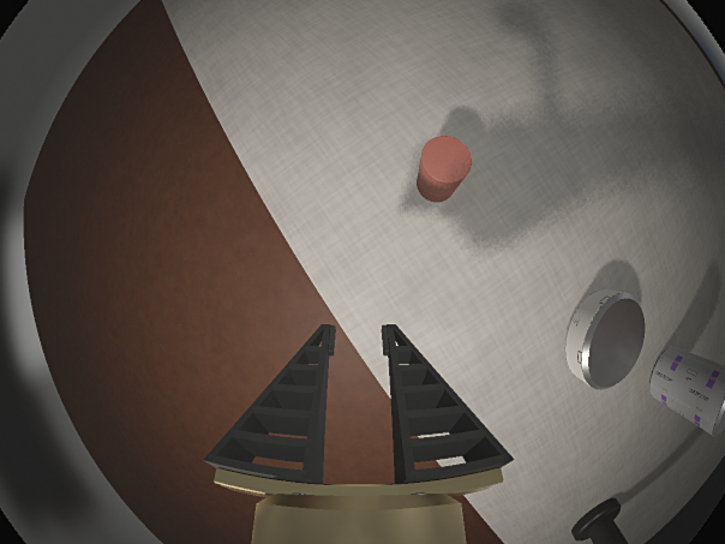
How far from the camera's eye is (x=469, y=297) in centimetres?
19.3

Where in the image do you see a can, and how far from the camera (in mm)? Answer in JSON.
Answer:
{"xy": [605, 338], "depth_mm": 143}

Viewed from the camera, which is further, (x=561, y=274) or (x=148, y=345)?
(x=148, y=345)

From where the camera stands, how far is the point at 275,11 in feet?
0.67

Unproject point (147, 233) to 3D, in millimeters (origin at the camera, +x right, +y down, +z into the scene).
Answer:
(-1084, -196, 1022)

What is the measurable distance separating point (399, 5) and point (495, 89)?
0.492ft

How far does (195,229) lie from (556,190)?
1188 millimetres

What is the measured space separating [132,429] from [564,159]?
7.972 feet

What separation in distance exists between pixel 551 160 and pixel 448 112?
10.0 centimetres

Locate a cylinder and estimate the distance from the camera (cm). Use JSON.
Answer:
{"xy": [442, 168], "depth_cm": 14.0}

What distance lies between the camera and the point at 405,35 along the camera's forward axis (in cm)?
18.7

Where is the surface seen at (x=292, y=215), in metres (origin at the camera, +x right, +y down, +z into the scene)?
(-0.058, -0.046, 0.210)

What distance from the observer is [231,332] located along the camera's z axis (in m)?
0.96

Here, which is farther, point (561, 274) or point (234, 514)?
point (234, 514)

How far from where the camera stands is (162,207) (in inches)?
39.33

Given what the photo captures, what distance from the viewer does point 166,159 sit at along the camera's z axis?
99.1 centimetres

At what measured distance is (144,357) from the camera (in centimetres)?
106.9

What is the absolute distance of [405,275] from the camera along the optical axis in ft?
0.65

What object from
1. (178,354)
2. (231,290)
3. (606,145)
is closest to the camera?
(606,145)
